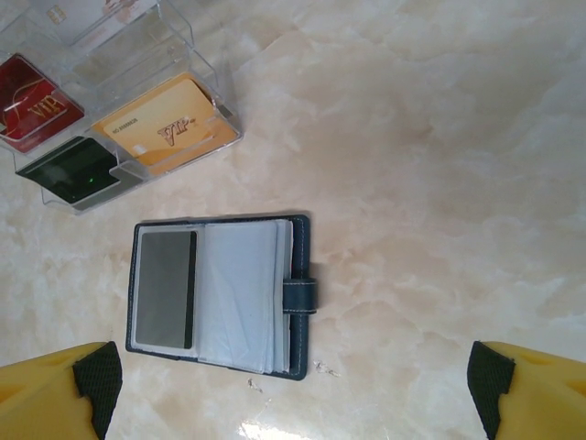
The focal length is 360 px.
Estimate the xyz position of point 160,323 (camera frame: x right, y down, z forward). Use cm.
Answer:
(-9.9, 7.4, 26.8)

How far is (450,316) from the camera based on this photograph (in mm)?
194

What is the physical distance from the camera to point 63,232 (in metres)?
0.35

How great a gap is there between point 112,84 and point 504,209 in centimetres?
27.1

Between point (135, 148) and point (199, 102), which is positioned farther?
point (135, 148)

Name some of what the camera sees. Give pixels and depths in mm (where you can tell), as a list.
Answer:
- card holder (219,293): 247 mm
- grey card (166,288): 270 mm
- clear plastic tray (198,40)

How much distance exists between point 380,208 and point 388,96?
7.1cm

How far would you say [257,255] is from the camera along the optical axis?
0.24m

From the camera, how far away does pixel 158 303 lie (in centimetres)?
27.1

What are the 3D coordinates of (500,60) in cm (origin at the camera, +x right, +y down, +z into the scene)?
(11.6, -9.2, 20.0)

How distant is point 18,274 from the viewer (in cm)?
37.6

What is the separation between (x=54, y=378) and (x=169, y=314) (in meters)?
0.20

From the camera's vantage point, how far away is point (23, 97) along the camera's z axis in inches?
10.69

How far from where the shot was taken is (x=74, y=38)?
25.0 centimetres

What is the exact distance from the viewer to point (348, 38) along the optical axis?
0.799ft

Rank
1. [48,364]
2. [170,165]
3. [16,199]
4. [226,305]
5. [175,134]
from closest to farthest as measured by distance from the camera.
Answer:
[48,364] → [226,305] → [175,134] → [170,165] → [16,199]

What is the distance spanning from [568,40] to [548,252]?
0.11 m

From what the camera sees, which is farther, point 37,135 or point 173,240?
point 37,135
